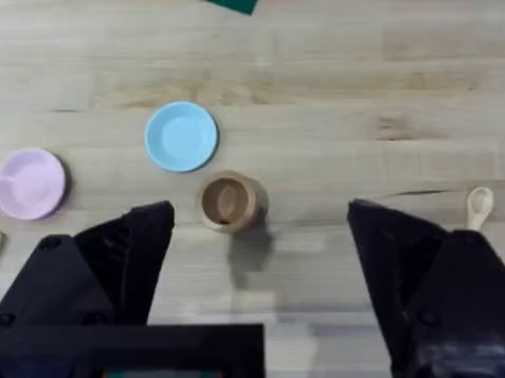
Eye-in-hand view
<question>Is the light blue round plate at column 182, row 130 more than 6.7in in width?</question>
<answer>no</answer>
